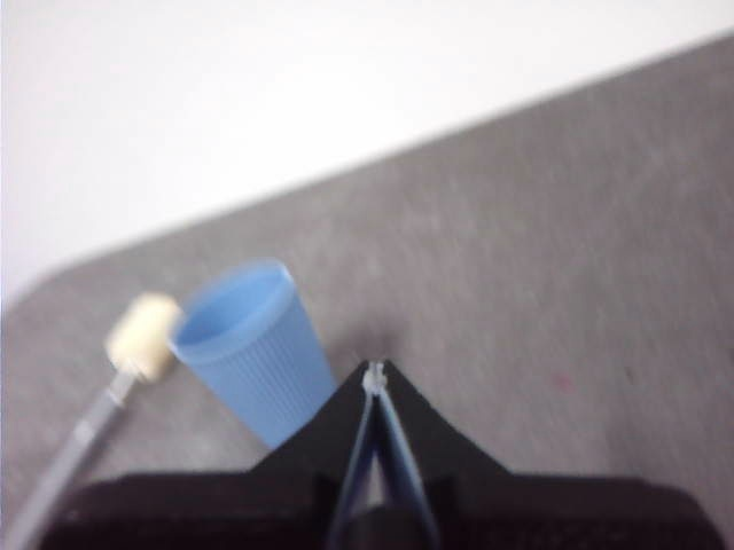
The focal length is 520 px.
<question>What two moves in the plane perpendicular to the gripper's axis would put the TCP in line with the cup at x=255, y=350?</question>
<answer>Left by 2.7 in, down by 2.9 in.</answer>
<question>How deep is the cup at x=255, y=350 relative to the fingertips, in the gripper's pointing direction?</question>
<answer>5.5 in.</answer>
